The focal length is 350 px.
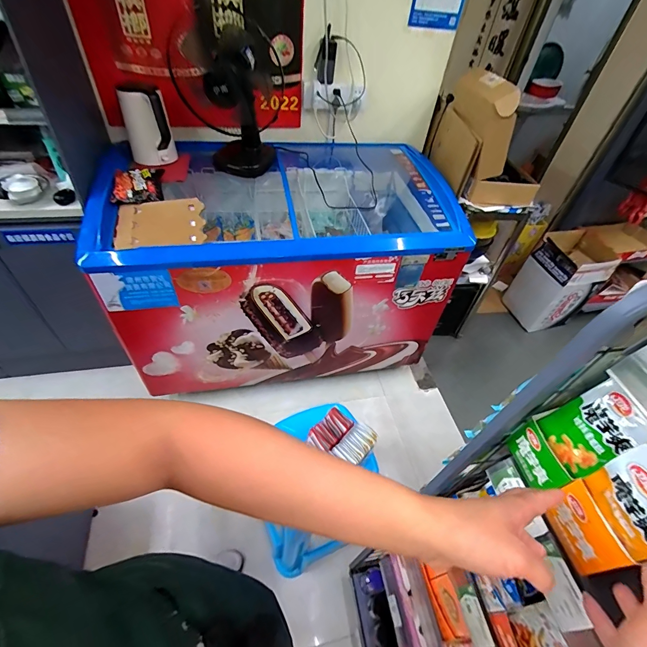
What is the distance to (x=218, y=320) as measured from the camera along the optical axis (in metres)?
1.229

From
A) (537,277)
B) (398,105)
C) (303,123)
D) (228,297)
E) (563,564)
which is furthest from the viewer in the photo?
(537,277)

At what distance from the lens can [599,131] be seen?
6.121 feet

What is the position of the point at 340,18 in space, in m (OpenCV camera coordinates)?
(0.059, -1.074, 1.228)

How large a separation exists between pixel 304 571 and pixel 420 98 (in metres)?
1.983

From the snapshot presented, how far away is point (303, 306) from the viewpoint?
126.9 cm

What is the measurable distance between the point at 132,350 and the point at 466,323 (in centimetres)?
171.7

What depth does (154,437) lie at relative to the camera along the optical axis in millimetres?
254

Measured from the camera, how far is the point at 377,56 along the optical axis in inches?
55.32

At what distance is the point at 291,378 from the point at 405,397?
0.575 m

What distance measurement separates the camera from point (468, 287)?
5.827ft

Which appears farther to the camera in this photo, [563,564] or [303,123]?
[303,123]

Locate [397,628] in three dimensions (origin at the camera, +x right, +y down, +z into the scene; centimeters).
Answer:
(17.9, 73.2, 83.3)

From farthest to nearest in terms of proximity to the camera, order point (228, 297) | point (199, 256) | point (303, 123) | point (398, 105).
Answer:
point (398, 105) → point (303, 123) → point (228, 297) → point (199, 256)

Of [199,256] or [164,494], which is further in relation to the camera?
[164,494]

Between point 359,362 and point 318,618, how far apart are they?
939 millimetres

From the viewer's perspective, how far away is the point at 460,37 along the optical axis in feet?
7.198

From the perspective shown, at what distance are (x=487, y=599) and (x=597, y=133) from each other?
233.6cm

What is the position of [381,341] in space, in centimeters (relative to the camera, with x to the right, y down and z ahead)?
(25.6, 7.9, 152.7)

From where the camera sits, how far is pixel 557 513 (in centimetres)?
36.2

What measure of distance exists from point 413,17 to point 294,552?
192.5cm

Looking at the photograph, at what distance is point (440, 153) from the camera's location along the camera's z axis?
58.54 inches

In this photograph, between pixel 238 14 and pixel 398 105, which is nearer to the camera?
pixel 238 14
